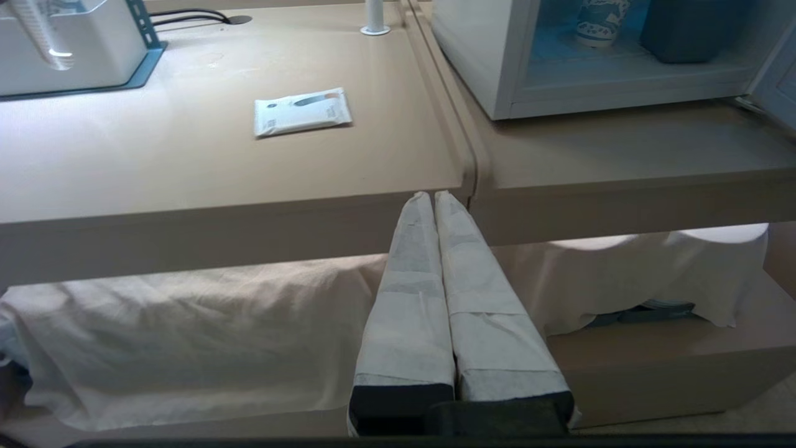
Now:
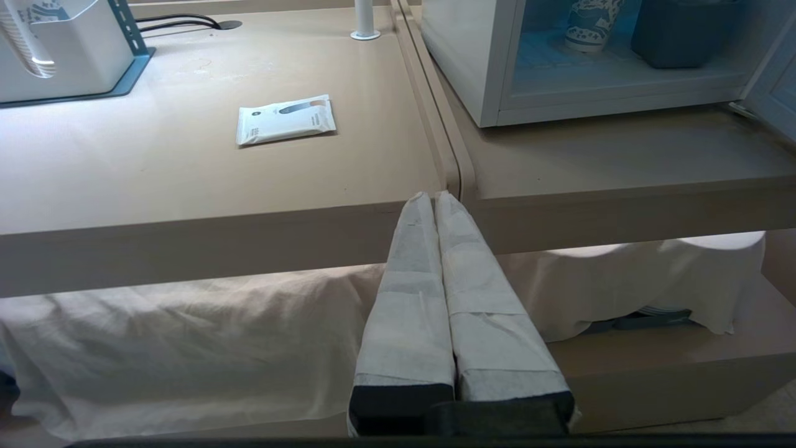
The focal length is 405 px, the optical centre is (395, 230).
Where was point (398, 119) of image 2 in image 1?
[412, 112]
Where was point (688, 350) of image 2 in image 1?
[691, 342]
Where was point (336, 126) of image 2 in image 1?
[351, 117]
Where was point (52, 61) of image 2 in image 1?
[70, 53]
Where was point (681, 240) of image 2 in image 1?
[686, 233]
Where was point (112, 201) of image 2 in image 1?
[134, 189]
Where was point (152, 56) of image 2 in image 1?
[164, 50]
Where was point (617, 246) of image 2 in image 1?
[624, 238]
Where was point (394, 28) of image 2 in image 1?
[404, 24]
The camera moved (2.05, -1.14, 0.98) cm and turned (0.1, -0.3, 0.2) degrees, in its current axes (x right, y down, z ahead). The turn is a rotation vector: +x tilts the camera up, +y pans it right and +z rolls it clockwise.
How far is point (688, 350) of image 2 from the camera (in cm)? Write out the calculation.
Same point in image 1: (691, 342)
Lens distortion: small
Corrected for the turn = (691, 342) rotated by (-0.1, 0.3, -0.2) degrees = (695, 342)
Disparity in y = 342 - 350 = -8 px, too small to triangulate
Depth by eye ≈ 83.2 cm
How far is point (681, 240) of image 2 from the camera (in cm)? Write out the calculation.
Same point in image 1: (686, 233)
Lens distortion: small
Corrected for the turn = (686, 233) rotated by (-0.1, 0.3, -0.2) degrees = (689, 233)
Disparity in x = 689 - 681 = 8 px, too small to triangulate
Depth by eye ≈ 70.8 cm
